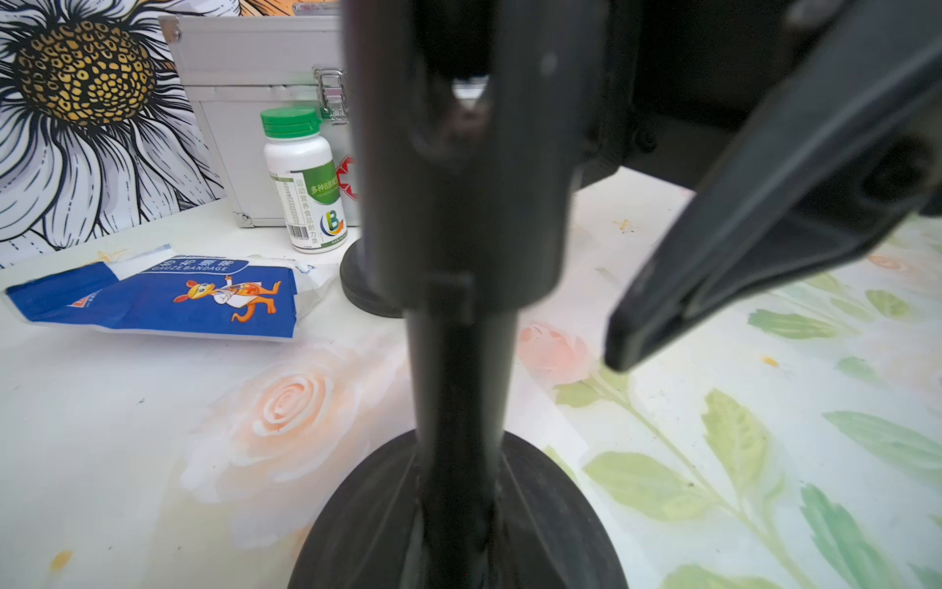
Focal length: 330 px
- does the gripper need to shift right to line up with the green cap at [292, 121]
Answer yes or no.
- no
- does the gripper need to shift right to line up with the blue gauze packet at [158, 293]
Answer yes or no.
- no
- how far till the fingertips are even with the blue gauze packet at [158, 293]
(in centimeters) Roughly is fine.
- about 11 centimetres
- Forward gap along the gripper's pointing direction between gripper tips and the green cap at [292, 121]? (in centimeters) Roughly is fine.
- about 22 centimetres
